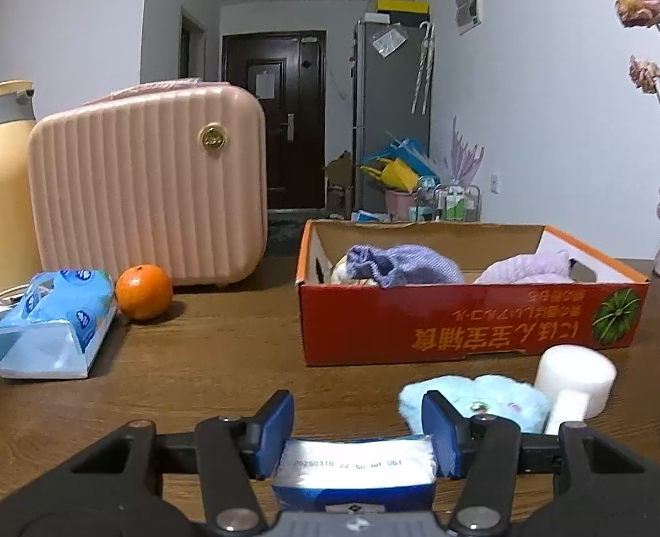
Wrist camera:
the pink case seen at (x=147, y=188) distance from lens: 0.435 m
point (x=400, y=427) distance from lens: 0.255 m
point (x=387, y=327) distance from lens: 0.315 m
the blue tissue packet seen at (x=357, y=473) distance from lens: 0.110 m
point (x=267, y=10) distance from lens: 4.111 m
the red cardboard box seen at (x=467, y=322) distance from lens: 0.315 m
